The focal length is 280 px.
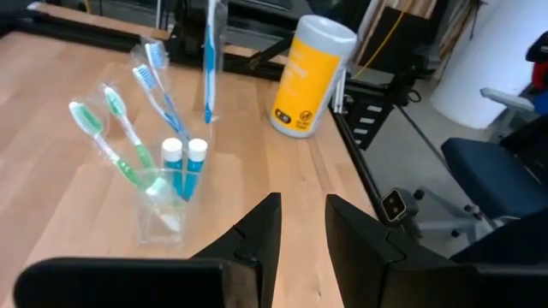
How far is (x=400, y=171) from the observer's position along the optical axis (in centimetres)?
210.7

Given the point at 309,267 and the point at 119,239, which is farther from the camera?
the point at 309,267

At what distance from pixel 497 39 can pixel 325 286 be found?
344.3cm

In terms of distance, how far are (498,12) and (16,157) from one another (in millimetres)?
3741

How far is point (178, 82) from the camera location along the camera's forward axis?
0.613 metres

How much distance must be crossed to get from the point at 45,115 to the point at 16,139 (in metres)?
0.060

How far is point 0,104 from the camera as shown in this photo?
16.89 inches

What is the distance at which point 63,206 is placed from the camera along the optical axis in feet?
1.117

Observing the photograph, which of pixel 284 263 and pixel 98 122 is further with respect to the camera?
pixel 284 263

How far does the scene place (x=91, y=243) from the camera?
0.317 meters

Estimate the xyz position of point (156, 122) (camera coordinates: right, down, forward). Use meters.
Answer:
(-0.217, -0.061, 0.499)

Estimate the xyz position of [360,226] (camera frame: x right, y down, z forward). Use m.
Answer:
(0.023, 0.019, 0.076)

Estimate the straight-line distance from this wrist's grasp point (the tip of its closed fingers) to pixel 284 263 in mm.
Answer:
285

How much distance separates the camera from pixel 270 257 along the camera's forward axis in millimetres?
72

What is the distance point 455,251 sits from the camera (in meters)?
1.602

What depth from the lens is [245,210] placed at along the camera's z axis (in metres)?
0.411

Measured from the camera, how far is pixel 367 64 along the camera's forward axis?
354.1 centimetres

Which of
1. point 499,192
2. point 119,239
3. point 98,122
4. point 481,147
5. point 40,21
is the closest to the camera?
point 98,122

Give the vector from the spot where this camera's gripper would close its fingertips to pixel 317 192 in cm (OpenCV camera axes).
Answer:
(6.0, 4.4, 37.1)

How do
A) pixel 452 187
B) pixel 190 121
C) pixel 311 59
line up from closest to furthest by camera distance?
pixel 311 59, pixel 190 121, pixel 452 187

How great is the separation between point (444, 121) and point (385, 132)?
1.111 m

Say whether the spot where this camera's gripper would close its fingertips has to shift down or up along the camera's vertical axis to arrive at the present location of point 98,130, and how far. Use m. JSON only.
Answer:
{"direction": "up", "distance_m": 0.043}

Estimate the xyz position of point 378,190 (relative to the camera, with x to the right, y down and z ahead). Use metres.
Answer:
(0.192, 0.064, 0.524)

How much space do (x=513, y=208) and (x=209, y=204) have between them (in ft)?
4.446

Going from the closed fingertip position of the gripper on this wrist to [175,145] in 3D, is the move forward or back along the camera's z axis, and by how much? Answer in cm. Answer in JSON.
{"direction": "forward", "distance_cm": 22.5}

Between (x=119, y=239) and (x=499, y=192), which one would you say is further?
(x=499, y=192)

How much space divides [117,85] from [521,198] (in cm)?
162.6
